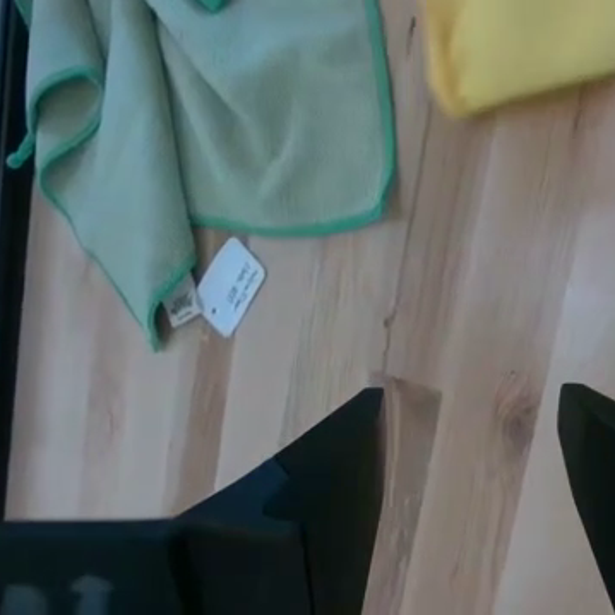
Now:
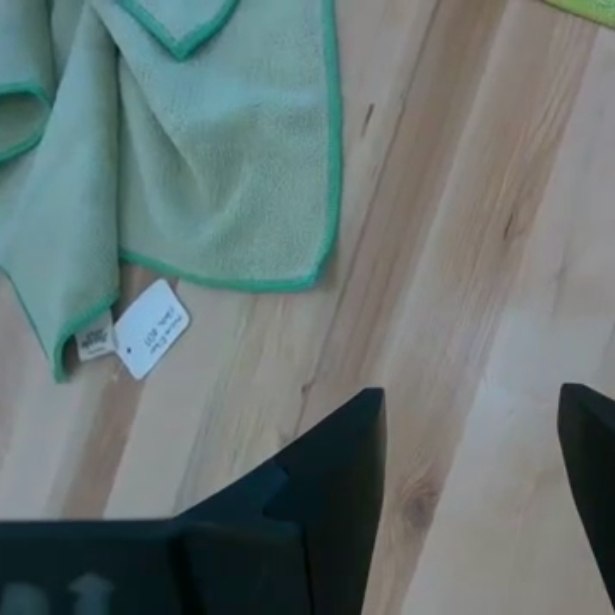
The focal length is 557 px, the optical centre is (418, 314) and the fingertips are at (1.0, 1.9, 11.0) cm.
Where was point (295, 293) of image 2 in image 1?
[363, 227]
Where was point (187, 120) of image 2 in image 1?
[231, 73]
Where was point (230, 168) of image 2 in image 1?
[280, 113]
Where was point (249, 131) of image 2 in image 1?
[292, 71]
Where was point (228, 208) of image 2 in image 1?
[284, 154]
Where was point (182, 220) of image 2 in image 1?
[242, 174]
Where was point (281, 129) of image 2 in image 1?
[324, 62]
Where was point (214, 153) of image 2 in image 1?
[262, 100]
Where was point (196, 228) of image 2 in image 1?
[256, 180]
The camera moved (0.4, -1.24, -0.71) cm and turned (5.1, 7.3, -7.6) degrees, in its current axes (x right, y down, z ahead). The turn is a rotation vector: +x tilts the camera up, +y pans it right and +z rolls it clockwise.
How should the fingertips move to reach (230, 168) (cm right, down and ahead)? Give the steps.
Match in image 1: (280, 113)
Lens distortion: small
Corrected for the turn = (280, 113) rotated by (-5.1, -7.3, 7.6) degrees = (233, 140)
Parallax in y = 140 - 168 = -28 px
Pixels from centre = 140 - 314 = -174 px
Depth = (focal length * move down - pixels from centre * move ahead) / parallax = (557 * (-1.24) - (-174) * (-0.71)) / (-28) = (-690.68 - 123.54) / (-28) = -814.22 / (-28) = 29.1 cm
Right of the camera = (x - centre x) * depth / focal length = (230 - 418) * 29.1 / 557 = -9.8 cm
Down from the camera = (y - centre y) * depth / focal length = (168 - 314) * 29.1 / 557 = -7.6 cm
From the fingertips = (right, down, depth) - fingertips = (-9.8, -7.6, 29.1) - (1.0, 1.9, 11.0) = (-10.8, -9.5, 18.1) cm
Would the fingertips close on that exact spot? no
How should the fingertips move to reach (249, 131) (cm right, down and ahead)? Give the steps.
Match in image 1: (292, 71)
Lens distortion: small
Corrected for the turn = (292, 71) rotated by (-5.1, -7.3, 7.6) degrees = (251, 102)
Parallax in y = 102 - 131 = -29 px
Pixels from centre = 102 - 314 = -212 px
Depth = (focal length * move down - pixels from centre * move ahead) / parallax = (557 * (-1.24) - (-212) * (-0.71)) / (-29) = (-690.68 - 150.52) / (-29) = -841.2 / (-29) = 29.0 cm
Right of the camera = (x - centre x) * depth / focal length = (249 - 418) * 29.0 / 557 = -8.8 cm
Down from the camera = (y - centre y) * depth / focal length = (131 - 314) * 29.0 / 557 = -9.5 cm
From the fingertips = (right, down, depth) - fingertips = (-8.8, -9.5, 29.0) - (1.0, 1.9, 11.0) = (-9.8, -11.4, 18.0) cm
Would the fingertips close on that exact spot? no
